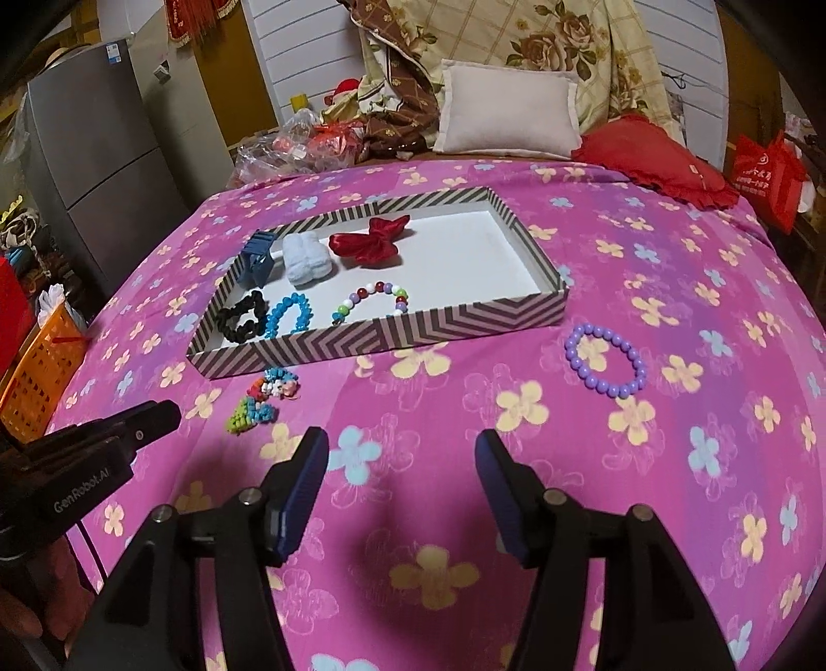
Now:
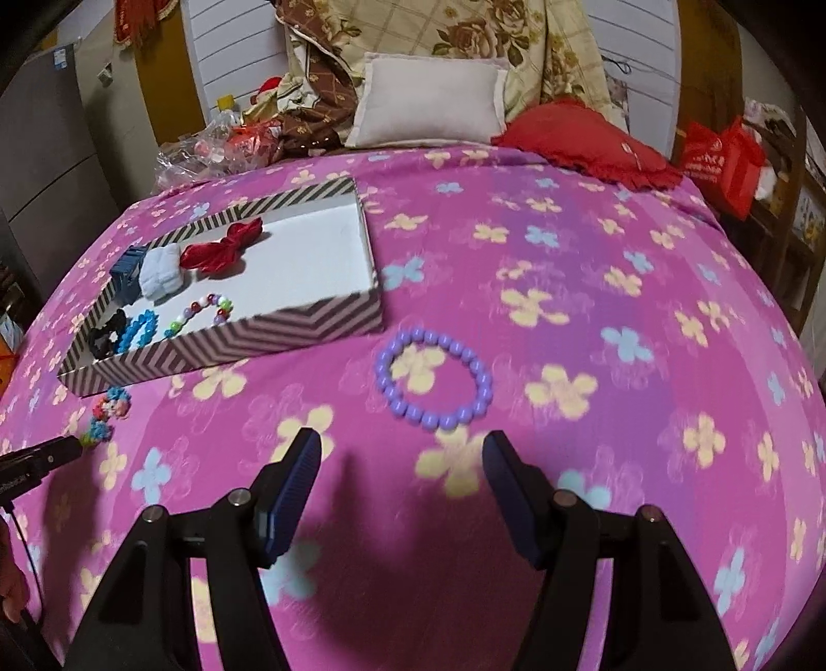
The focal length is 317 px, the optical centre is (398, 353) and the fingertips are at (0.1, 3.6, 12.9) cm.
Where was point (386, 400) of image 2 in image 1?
[578, 376]
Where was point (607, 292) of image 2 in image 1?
[699, 303]
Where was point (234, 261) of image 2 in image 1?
[392, 253]
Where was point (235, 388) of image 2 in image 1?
[441, 368]
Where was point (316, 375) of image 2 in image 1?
[520, 356]
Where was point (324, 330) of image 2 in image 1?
[522, 320]
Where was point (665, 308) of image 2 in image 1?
[736, 317]
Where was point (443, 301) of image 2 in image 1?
[595, 304]
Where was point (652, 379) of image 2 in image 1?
[733, 368]
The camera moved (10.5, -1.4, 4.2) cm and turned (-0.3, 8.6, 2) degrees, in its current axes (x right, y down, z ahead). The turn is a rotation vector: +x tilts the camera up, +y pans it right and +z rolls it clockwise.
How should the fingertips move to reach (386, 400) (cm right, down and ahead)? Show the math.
Same point in image 1: (578, 376)
Lens distortion: too large to triangulate
Estimated depth ≈ 17.4 cm
Right of the camera = (x − centre x) × depth / focal length = (386 − 398) × 17.4 / 317 = -0.7 cm
Down from the camera = (y − centre y) × depth / focal length = (400 − 353) × 17.4 / 317 = 2.6 cm
From the fingertips = (right, down, depth) − fingertips = (-0.7, 2.6, 17.4) − (0.1, 3.6, 12.9) = (-0.8, -1.0, 4.5) cm
Would the fingertips close on that exact spot? no
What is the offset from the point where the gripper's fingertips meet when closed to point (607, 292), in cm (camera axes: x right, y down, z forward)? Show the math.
Same point in image 1: (699, 303)
Lens distortion: too large to triangulate
Estimated depth ≈ 21.6 cm
Right of the camera ≈ 17.3 cm
Down from the camera ≈ -5.0 cm
From the fingertips = (right, down, depth) − fingertips = (17.3, -5.0, 21.6) − (0.1, 3.6, 12.9) = (17.2, -8.6, 8.7) cm
Would the fingertips close on that exact spot? no
